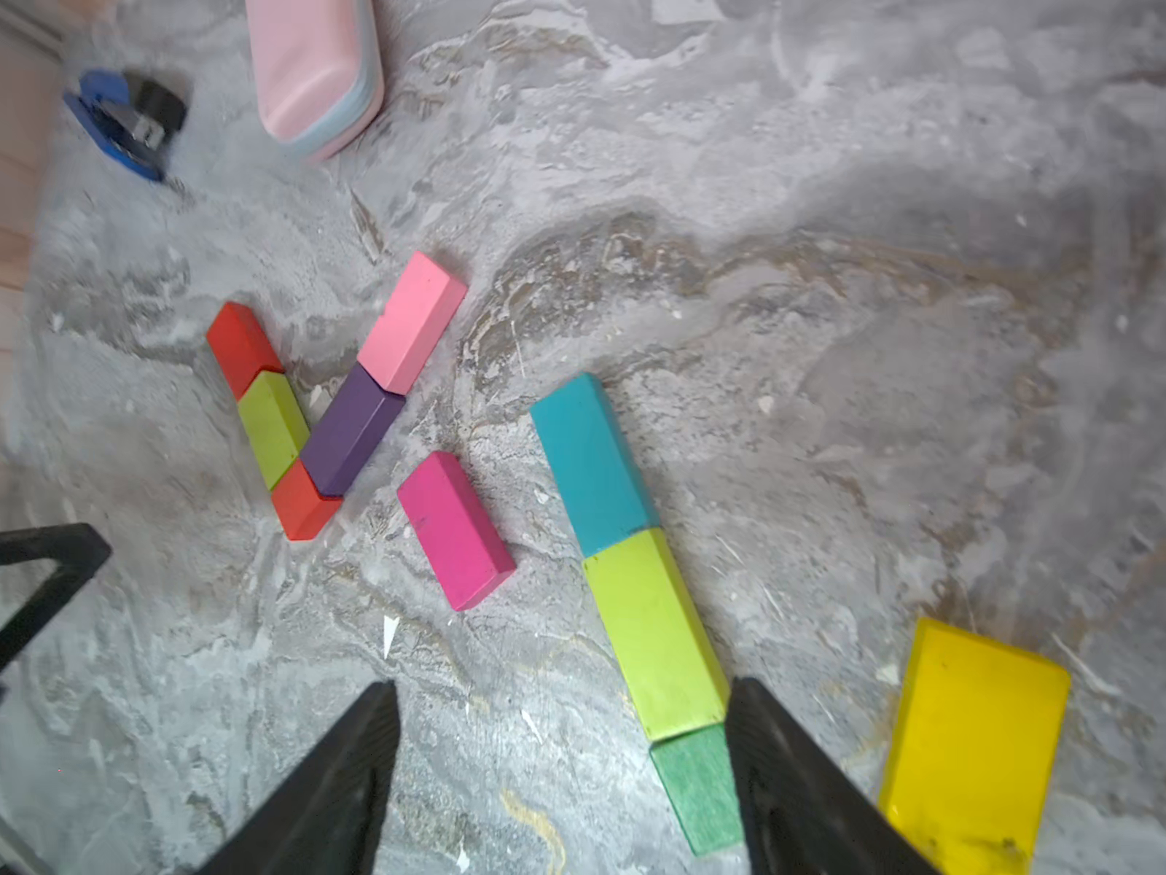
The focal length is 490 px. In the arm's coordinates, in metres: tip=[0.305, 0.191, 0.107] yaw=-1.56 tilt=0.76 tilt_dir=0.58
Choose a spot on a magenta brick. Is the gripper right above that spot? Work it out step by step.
Magenta brick: pixel (455, 530)
Spot straight below the gripper: (677, 628)
Error right in the image ≈ -0.096 m
Error up in the image ≈ 0.028 m
Image right, in the arm's axes = (cos(yaw), sin(yaw)) = (cos(-1.56), sin(-1.56)) = (0.011, -1.000)
Image up, in the arm's axes = (-sin(yaw), cos(yaw)) = (1.000, 0.011)
Move = error right · image right + error up · image up = -0.096 · (0.011, -1.000) + 0.028 · (1.000, 0.011) = (0.027, 0.096) m
Goal = tip + move = (0.305, 0.191) + (0.027, 0.096) = (0.332, 0.287) m
Distance to move = √(0.027² + 0.096²) = 0.100 m
Lined up (within 0.02 m)? 0.100 ≥ 0.02, so no
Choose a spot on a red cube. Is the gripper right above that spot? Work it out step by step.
Red cube: pixel (303, 504)
Spot straight below the gripper: (677, 628)
Error right in the image ≈ -0.195 m
Error up in the image ≈ 0.038 m
Image right, in the arm's axes = (cos(yaw), sin(yaw)) = (cos(-1.56), sin(-1.56)) = (0.011, -1.000)
Image up, in the arm's axes = (-sin(yaw), cos(yaw)) = (1.000, 0.011)
Move = error right · image right + error up · image up = -0.195 · (0.011, -1.000) + 0.038 · (1.000, 0.011) = (0.036, 0.195) m
Goal = tip + move = (0.305, 0.191) + (0.036, 0.195) = (0.341, 0.386) m
Distance to move = √(0.036² + 0.195²) = 0.198 m
Lined up (within 0.02 m)? 0.198 ≥ 0.02, so no
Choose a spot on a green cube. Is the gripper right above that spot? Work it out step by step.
Green cube: pixel (697, 788)
Spot straight below the gripper: (677, 628)
Error right in the image ≈ 0.006 m
Error up in the image ≈ -0.046 m
Image right, in the arm's axes = (cos(yaw), sin(yaw)) = (cos(-1.56), sin(-1.56)) = (0.011, -1.000)
Image up, in the arm's axes = (-sin(yaw), cos(yaw)) = (1.000, 0.011)
Move = error right · image right + error up · image up = 0.006 · (0.011, -1.000) + (-0.046) · (1.000, 0.011) = (-0.046, -0.007) m
Goal = tip + move = (0.305, 0.191) + (-0.046, -0.007) = (0.259, 0.184) m
Distance to move = √((-0.046)² + (-0.007)²) = 0.047 m
Lined up (within 0.02 m)? 0.047 ≥ 0.02, so no
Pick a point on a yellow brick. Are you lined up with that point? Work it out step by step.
Yellow brick: pixel (971, 728)
Spot straight below the gripper: (677, 628)
Error right in the image ≈ 0.078 m
Error up in the image ≈ -0.016 m
Image right, in the arm's axes = (cos(yaw), sin(yaw)) = (cos(-1.56), sin(-1.56)) = (0.011, -1.000)
Image up, in the arm's axes = (-sin(yaw), cos(yaw)) = (1.000, 0.011)
Move = error right · image right + error up · image up = 0.078 · (0.011, -1.000) + (-0.016) · (1.000, 0.011) = (-0.015, -0.078) m
Goal = tip + move = (0.305, 0.191) + (-0.015, -0.078) = (0.290, 0.113) m
Distance to move = √((-0.015)² + (-0.078)²) = 0.079 m
Lined up (within 0.02 m)? 0.079 ≥ 0.02, so no
